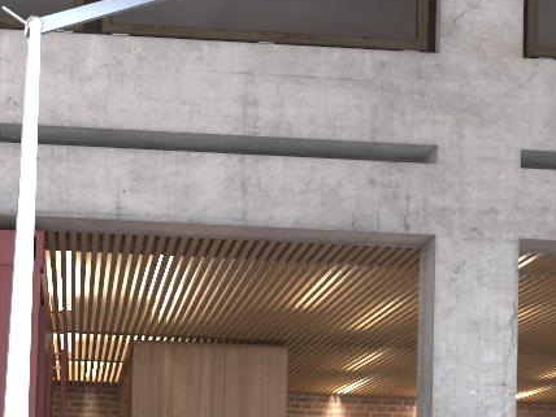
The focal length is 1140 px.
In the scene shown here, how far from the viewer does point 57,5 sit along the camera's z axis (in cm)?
746

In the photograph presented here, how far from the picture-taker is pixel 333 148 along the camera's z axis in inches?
298

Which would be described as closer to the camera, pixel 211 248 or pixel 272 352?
pixel 211 248

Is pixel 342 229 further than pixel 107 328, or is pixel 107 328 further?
pixel 107 328

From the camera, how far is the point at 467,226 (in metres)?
7.41

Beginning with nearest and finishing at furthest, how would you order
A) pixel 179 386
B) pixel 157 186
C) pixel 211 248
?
pixel 157 186 < pixel 211 248 < pixel 179 386

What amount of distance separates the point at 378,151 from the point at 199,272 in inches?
63.3

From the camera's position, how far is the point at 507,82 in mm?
7706

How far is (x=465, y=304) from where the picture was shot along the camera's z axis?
7.28 m

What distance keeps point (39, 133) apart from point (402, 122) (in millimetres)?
2241

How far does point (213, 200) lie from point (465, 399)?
6.46ft

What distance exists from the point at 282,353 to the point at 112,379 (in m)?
3.59

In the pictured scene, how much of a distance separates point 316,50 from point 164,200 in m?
1.34

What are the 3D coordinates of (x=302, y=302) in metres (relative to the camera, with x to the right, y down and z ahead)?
(0.20, 0.74, 9.37)

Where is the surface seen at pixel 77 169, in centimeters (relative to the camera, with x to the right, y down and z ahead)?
(-121, -24, 709)

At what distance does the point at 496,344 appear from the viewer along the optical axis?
23.8 ft

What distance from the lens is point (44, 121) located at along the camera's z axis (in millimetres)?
7135

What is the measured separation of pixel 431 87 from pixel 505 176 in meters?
0.71

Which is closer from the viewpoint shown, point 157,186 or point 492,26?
point 157,186

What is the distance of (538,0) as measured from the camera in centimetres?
801

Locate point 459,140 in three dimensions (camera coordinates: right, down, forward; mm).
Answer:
(1107, -385, 7551)

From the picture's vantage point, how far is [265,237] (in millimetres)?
7419

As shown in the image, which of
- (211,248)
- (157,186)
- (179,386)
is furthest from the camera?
(179,386)
